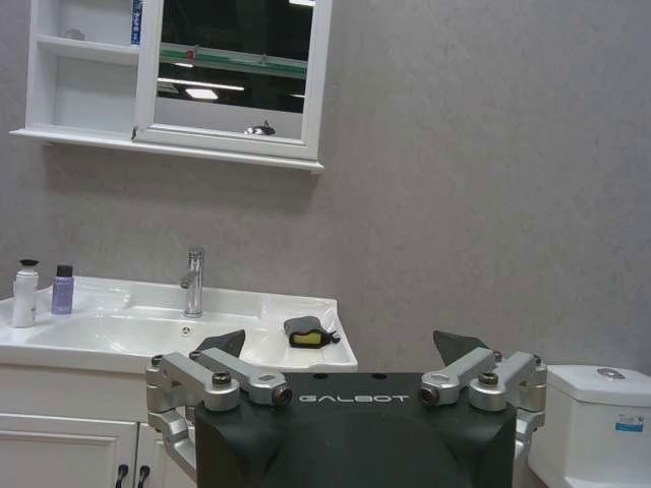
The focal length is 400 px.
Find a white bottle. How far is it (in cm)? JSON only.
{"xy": [25, 282], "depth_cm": 84.5}
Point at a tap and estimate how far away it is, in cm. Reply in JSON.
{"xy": [193, 279], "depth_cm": 107.6}
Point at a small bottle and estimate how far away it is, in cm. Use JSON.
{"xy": [64, 282], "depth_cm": 98.1}
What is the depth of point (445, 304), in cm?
119.6
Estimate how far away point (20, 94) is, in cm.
108.6
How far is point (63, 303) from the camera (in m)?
0.980
